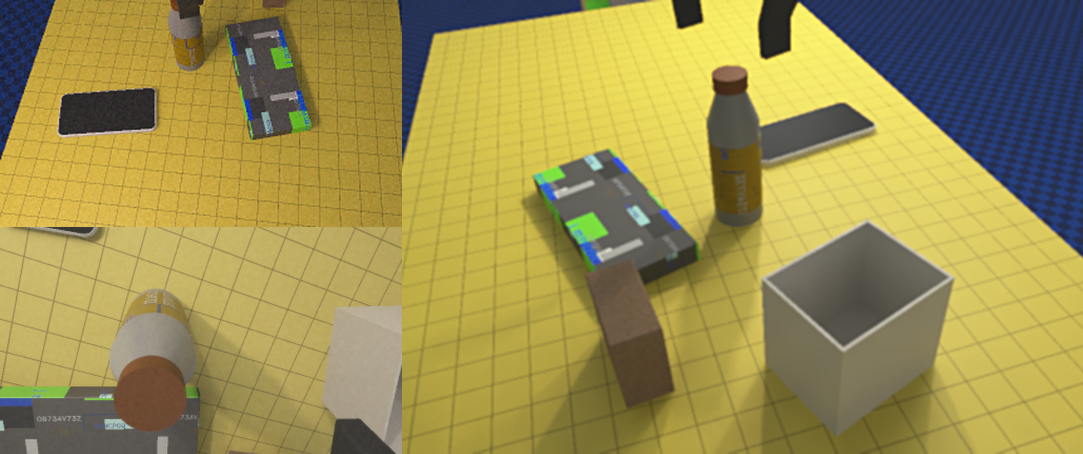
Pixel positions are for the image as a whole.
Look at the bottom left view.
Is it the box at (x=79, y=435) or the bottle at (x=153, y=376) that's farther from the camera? the box
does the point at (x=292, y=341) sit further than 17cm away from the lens yes
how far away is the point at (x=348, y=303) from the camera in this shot 28.2cm
